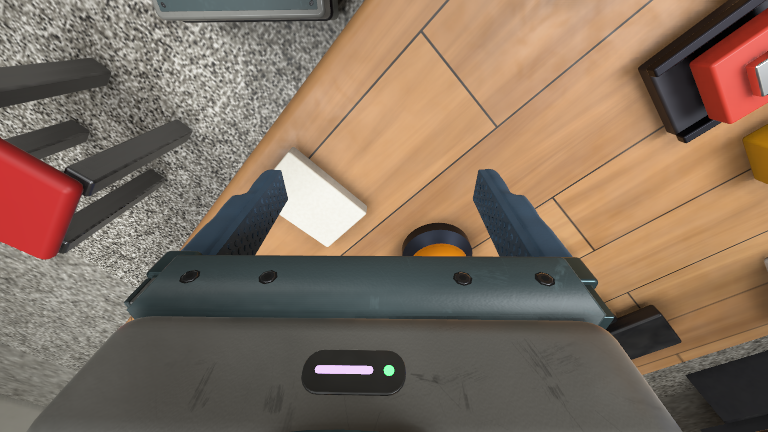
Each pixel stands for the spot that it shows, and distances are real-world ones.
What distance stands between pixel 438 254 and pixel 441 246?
0.016 meters

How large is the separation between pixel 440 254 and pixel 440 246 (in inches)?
0.58

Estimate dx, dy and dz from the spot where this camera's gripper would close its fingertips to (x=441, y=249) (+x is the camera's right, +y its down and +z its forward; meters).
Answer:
(0.083, 0.065, 0.224)

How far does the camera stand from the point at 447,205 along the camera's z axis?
0.403 m

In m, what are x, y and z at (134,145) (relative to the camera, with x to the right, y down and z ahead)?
(-0.799, -0.226, 0.889)

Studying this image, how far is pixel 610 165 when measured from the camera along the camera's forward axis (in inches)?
14.32

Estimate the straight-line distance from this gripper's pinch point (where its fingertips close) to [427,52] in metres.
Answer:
0.211

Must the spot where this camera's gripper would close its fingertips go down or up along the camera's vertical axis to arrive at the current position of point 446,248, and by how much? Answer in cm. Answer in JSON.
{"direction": "down", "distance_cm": 6.4}

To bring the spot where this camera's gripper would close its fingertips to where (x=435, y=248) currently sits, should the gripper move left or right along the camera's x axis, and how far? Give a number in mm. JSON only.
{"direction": "right", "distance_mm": 75}

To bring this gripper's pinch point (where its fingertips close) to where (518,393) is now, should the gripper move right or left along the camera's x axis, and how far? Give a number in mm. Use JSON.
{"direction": "right", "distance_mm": 26}

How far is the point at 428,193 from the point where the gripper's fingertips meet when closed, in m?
0.240

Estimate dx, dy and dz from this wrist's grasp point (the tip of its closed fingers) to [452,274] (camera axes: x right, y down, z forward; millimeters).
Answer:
(21, 34, -90)

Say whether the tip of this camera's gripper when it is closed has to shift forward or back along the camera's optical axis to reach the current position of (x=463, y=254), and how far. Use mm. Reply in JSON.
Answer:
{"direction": "forward", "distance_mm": 234}

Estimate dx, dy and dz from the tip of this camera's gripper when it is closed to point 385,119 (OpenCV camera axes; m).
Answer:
(0.005, -0.098, 0.173)

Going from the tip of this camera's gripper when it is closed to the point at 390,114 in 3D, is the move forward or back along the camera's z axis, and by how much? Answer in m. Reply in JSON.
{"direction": "forward", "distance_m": 0.170}

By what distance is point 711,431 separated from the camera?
1.902 meters

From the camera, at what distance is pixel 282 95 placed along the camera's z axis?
103.8cm

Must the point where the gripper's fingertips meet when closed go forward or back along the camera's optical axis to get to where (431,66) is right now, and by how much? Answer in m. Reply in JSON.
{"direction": "forward", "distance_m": 0.140}

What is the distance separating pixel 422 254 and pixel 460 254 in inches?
2.08

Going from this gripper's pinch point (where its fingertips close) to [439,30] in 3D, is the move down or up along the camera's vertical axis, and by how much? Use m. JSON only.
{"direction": "up", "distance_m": 0.172}
